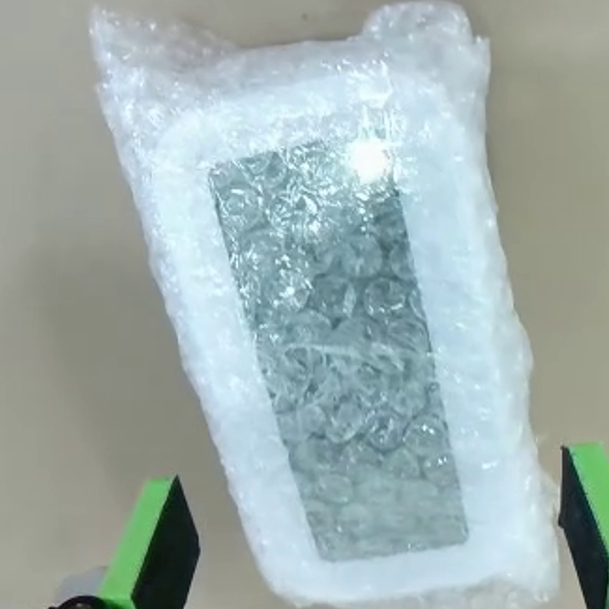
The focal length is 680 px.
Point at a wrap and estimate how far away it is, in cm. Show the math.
Pixel: (341, 332)
Edge pixels: (177, 329), (506, 284)
Size in the image = sqrt((506 - 177)^2 + (329 - 284)^2) = 332 px
Actual size: about 7.6 cm
Distance = focal length * actual size / size in the image = 680 * 7.6 / 332 = 15.6 cm
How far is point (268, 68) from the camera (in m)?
0.139
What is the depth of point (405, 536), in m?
0.169
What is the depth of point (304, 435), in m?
0.162
